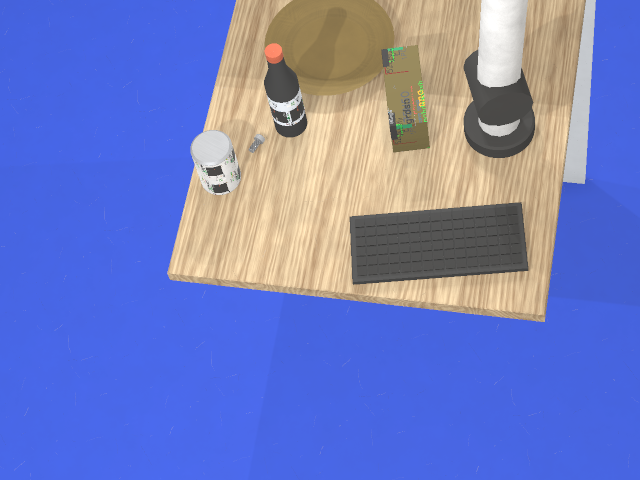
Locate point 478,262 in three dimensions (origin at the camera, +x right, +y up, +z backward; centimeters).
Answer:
(27.1, -3.8, -270.9)

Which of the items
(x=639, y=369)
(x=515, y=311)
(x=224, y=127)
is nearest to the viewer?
(x=515, y=311)

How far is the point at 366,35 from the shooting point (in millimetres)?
2975

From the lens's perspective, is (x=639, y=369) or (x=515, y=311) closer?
(x=515, y=311)

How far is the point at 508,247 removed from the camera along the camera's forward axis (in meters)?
2.713

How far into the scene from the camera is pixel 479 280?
2708 millimetres

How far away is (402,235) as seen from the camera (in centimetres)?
274.8

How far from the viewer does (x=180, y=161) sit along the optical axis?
4.021m

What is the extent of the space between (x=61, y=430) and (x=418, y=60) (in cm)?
139.7

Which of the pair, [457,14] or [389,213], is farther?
[457,14]

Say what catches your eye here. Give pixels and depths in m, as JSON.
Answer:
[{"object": "box", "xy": [405, 98], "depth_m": 2.796}, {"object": "can", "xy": [215, 162], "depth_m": 2.755}]

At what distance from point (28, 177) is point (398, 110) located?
1.544 m

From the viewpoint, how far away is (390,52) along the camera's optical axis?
2847 millimetres

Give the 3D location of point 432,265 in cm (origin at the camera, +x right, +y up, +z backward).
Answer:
(19.3, -4.4, -271.3)

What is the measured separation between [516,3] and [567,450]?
4.508ft

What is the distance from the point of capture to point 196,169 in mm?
2807

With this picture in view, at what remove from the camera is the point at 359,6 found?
2996 millimetres

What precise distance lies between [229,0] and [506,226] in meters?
1.731
